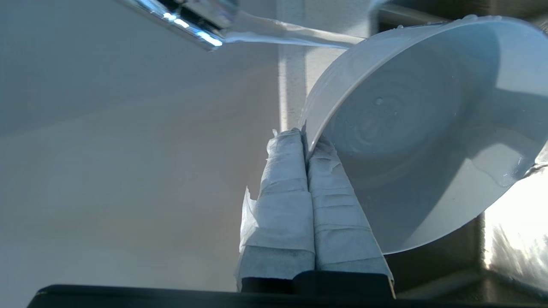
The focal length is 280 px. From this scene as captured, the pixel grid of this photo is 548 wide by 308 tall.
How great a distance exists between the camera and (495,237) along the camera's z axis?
42.4 centimetres

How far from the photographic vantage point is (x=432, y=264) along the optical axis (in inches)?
17.23

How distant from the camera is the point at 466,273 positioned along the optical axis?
443 millimetres

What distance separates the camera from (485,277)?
0.435m

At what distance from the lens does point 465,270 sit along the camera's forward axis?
17.52 inches

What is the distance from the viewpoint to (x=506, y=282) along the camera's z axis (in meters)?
0.420

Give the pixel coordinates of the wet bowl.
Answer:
(428,128)
